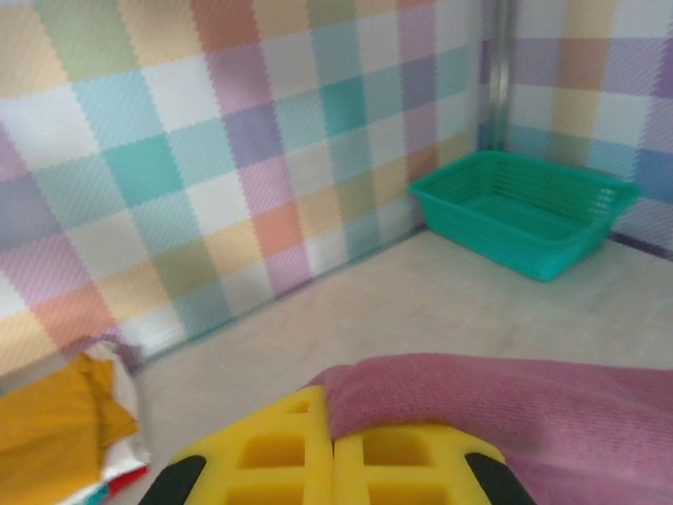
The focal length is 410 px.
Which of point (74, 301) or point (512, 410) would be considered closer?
point (512, 410)

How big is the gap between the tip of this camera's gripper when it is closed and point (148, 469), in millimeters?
545

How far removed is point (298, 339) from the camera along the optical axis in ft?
2.237

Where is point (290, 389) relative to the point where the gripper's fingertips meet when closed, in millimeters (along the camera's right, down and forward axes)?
(-58, 161, 503)

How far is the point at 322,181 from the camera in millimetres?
762

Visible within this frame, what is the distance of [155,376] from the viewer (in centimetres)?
65.8

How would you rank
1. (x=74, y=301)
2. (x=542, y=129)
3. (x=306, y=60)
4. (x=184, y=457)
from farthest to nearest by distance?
(x=542, y=129) > (x=306, y=60) > (x=74, y=301) > (x=184, y=457)

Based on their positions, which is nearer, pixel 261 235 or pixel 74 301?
pixel 74 301

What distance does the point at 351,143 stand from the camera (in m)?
0.764

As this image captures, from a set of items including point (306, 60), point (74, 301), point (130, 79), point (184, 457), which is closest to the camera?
point (184, 457)

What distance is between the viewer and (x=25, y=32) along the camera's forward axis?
0.467m

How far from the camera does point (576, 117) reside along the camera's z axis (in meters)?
0.795

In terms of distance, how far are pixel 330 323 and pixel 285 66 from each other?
42.0cm

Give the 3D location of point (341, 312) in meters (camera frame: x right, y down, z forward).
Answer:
(0.019, 0.103, 0.719)

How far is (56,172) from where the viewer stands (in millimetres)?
534

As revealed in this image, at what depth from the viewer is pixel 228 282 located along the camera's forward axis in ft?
2.423

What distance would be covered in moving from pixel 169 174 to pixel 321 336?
1.131 ft

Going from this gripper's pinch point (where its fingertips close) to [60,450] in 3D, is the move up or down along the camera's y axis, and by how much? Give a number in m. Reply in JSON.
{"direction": "down", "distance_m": 0.199}

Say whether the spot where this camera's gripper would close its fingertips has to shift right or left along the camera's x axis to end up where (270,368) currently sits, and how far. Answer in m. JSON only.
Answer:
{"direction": "left", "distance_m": 0.093}

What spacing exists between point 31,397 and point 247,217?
397 millimetres

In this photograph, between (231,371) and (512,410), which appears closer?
(512,410)

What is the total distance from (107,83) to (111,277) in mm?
277

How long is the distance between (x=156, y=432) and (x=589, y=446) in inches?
23.68

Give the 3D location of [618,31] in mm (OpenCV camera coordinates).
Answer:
(483, -374, 685)

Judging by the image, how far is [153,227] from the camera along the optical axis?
63.0 cm

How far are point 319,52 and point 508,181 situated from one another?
1.697 feet

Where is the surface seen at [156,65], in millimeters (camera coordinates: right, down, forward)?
(-233, -252, 548)
